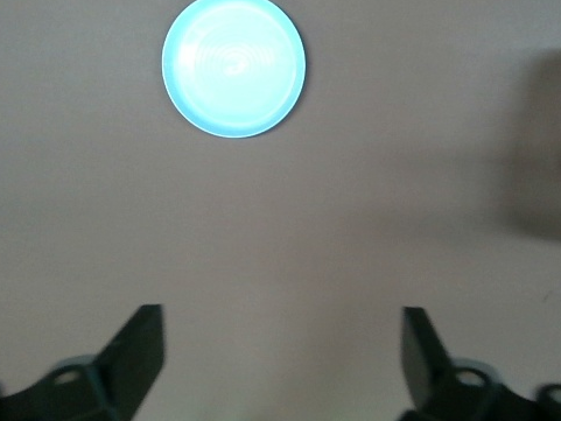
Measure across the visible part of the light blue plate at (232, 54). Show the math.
True size ≈ 18.4 cm
Opposite edges: (162, 64), (304, 64)
Apparent size = 304 - 162 = 142 px
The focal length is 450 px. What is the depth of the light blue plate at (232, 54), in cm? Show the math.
Depth = focal length · true size / apparent size = 450 · 18.4 / 142 = 58.3 cm
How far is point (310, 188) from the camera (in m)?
0.619
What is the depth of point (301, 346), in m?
0.656
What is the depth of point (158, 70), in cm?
60.0
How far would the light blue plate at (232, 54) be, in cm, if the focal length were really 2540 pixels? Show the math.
Depth = focal length · true size / apparent size = 2540 · 18.4 / 142 = 329.1 cm
